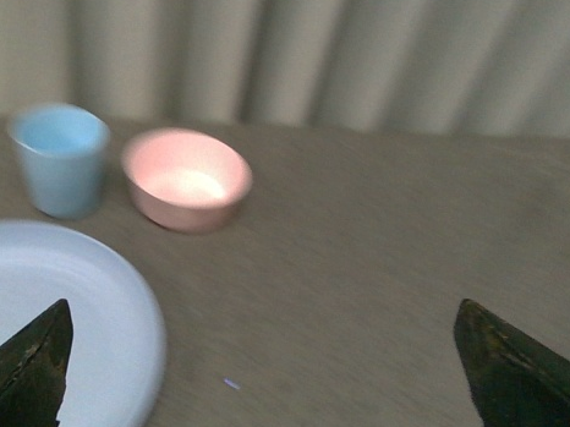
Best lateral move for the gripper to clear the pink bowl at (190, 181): right.
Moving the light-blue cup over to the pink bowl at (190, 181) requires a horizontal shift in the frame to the right.
